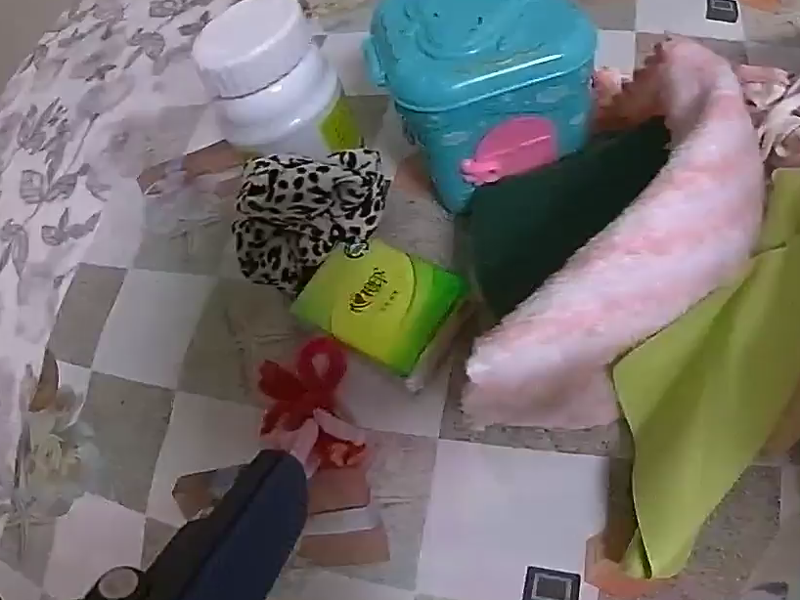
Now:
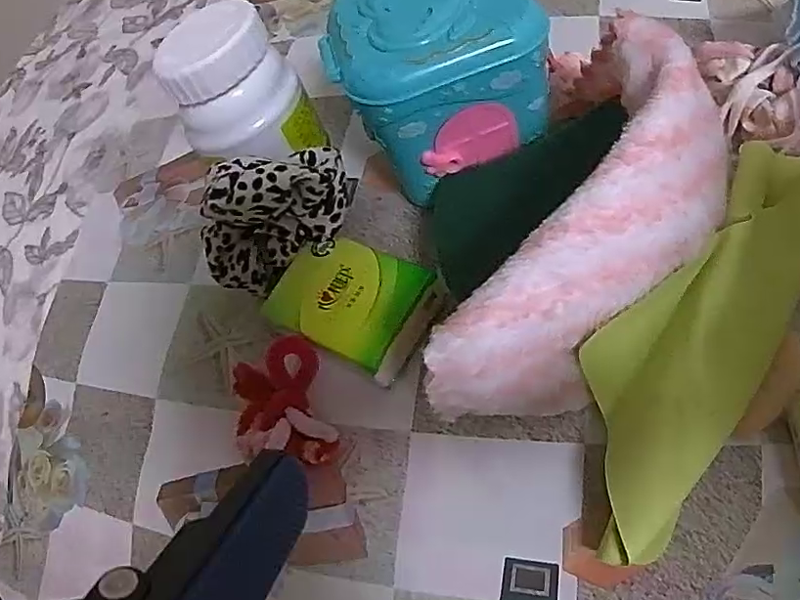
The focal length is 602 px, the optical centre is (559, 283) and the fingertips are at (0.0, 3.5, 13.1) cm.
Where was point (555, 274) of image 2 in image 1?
[600, 292]
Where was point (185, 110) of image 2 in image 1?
[222, 102]
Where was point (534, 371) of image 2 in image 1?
[571, 386]
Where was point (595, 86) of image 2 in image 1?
[633, 103]
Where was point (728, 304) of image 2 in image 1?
[759, 329]
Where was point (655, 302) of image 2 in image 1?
[690, 324]
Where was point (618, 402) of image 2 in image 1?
[647, 418]
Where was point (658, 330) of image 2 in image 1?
[690, 351]
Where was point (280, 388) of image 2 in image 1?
[309, 389]
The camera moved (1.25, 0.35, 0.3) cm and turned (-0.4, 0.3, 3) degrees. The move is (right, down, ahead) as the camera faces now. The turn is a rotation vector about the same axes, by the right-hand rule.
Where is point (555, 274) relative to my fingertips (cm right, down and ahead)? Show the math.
Same point in image 1: (600, 292)
Lens distortion: small
Corrected for the turn = (600, 292) rotated by (0.4, -0.3, -3) degrees = (597, 286)
Disparity in x = 597 - 555 = 42 px
Pixels from centre = 597 - 559 = 38 px
Depth = (focal length * move right - pixels from centre * move ahead) / disparity = (602 * 1.25 - 38 * 0.3) / 42 = (752.5 - 11.4) / 42 = 741.1 / 42 = 17.6 cm
Right of the camera = (x - centre x) * depth / focal length = (555 - 559) * 17.6 / 602 = -0.1 cm
Down from the camera = (y - centre y) * depth / focal length = (274 - 283) * 17.6 / 602 = -0.3 cm
Offset = (right, down, depth) - fingertips = (-0.1, -0.3, 17.6) - (0.0, 3.5, 13.1) = (-0.1, -3.8, 4.5) cm
Is that point where the fingertips would close? no
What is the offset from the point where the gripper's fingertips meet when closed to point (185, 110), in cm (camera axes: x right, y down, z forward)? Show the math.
Same point in image 1: (222, 102)
Lens distortion: too large to triangulate
Depth by eye ~ 20.8 cm
Right of the camera ~ -15.6 cm
Down from the camera ~ -7.2 cm
Offset = (right, down, depth) - fingertips = (-15.6, -7.2, 20.8) - (0.0, 3.5, 13.1) = (-15.6, -10.7, 7.7) cm
Is that point where the fingertips would close? no
